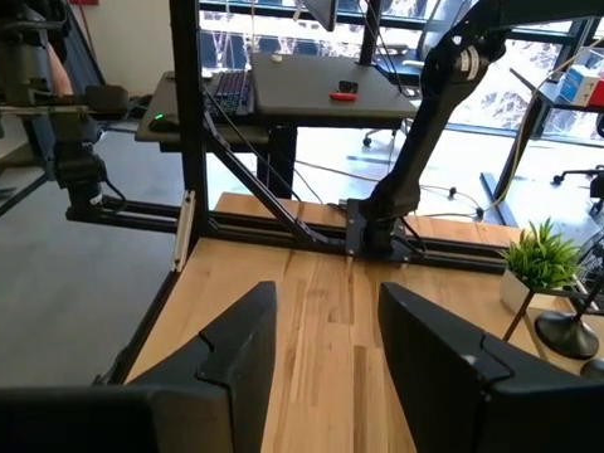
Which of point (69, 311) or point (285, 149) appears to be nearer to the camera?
point (285, 149)

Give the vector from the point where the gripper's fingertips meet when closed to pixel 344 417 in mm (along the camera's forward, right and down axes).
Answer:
(434, 48, 237)

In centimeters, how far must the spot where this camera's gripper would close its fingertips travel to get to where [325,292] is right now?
63.9

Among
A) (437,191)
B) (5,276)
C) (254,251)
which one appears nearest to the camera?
(254,251)

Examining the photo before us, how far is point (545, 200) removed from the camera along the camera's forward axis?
9.425ft

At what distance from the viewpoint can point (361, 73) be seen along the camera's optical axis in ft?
4.773

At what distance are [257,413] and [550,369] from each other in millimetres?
52

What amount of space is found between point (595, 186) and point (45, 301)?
78.78 inches

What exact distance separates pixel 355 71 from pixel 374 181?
150.7cm

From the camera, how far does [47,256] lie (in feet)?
6.552

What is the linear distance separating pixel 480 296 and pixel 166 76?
132.6 cm

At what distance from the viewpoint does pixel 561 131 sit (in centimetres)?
364.0

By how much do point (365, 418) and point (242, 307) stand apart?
528 mm

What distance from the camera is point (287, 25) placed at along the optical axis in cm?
343.2

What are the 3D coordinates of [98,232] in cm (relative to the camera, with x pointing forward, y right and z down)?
(219.8, -111.2, 3.1)

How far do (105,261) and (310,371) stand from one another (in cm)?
172.3

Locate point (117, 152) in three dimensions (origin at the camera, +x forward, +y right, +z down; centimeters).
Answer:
(303.1, -138.9, -55.5)

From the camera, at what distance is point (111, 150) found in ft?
10.057

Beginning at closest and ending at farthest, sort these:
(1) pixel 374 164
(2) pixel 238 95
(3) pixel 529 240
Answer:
(3) pixel 529 240 → (2) pixel 238 95 → (1) pixel 374 164

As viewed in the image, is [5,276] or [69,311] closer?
[69,311]

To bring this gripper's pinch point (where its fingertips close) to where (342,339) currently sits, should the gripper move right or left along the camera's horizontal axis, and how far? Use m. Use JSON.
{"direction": "right", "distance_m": 0.057}

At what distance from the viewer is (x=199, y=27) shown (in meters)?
0.626

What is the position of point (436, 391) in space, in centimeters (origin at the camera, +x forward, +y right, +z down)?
(7.3, 2.4, 3.0)

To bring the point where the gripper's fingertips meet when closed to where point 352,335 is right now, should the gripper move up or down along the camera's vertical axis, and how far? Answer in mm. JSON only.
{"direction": "down", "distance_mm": 159}

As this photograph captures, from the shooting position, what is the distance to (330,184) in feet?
9.351

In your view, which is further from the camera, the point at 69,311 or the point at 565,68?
the point at 565,68

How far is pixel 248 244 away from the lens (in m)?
0.837
